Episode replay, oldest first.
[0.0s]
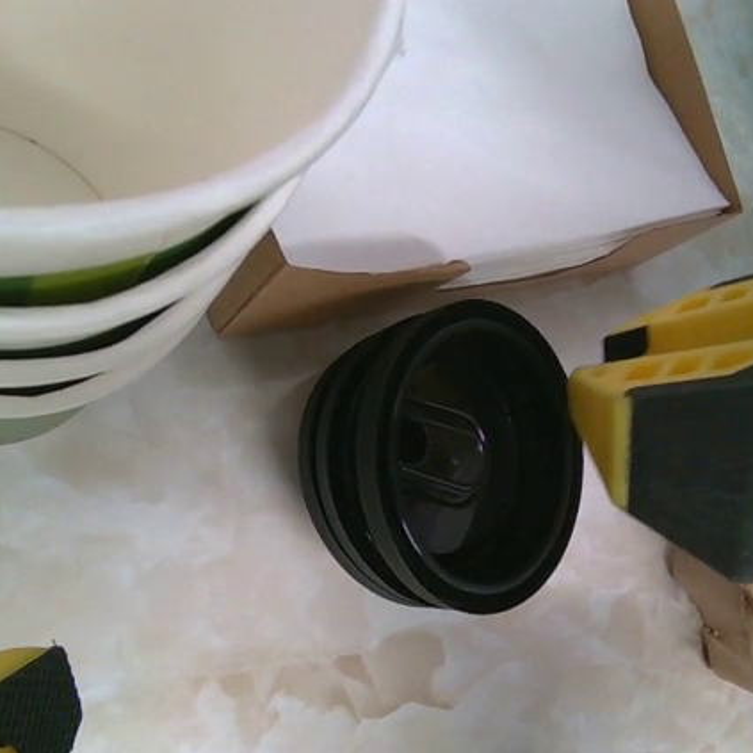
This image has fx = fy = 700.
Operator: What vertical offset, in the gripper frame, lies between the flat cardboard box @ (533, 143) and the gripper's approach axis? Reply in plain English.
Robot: A correction of 5.5 cm up.
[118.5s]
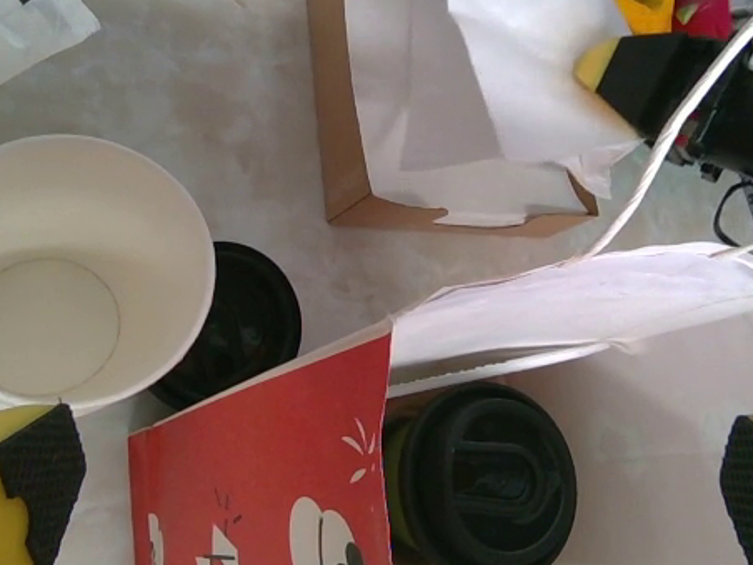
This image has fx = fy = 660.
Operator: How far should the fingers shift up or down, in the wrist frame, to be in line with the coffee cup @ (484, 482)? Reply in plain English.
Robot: Moving 17.3 cm down aligns it.
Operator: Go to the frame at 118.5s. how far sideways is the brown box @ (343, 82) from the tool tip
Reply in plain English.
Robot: 3.9 cm to the left, more or less.
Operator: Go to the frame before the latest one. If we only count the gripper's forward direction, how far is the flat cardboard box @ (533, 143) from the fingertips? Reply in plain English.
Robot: 20.3 cm ahead.
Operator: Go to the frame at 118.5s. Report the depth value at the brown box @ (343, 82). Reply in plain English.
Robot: About 43.4 cm from the camera.
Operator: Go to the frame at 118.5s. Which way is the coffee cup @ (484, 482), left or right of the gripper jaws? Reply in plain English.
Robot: That's right.
